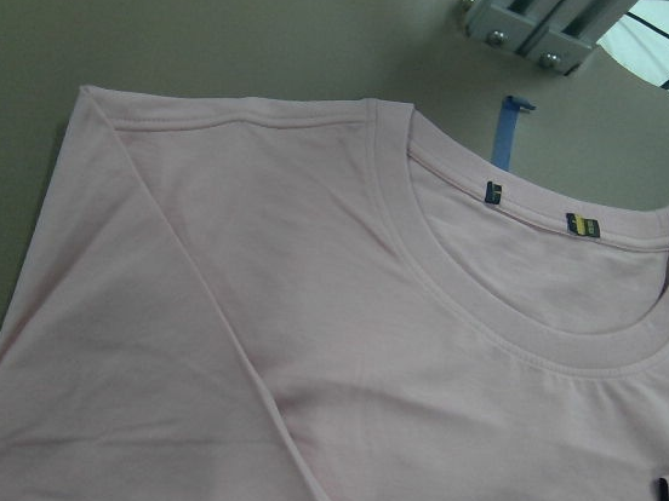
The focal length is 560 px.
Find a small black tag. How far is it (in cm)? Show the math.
Position in the image: (585, 228)
Edge pixels: (567, 221), (599, 231)
Size in pixels = √((599 - 567)² + (231 - 221)²) = 34 px
Real size ≈ 1.8 cm
Depth = focal length · real size / size in pixels = 560 · 1.8 / 34 = 29.6 cm
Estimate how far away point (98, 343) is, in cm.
20.8
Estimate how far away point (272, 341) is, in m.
0.225
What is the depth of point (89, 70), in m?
0.243
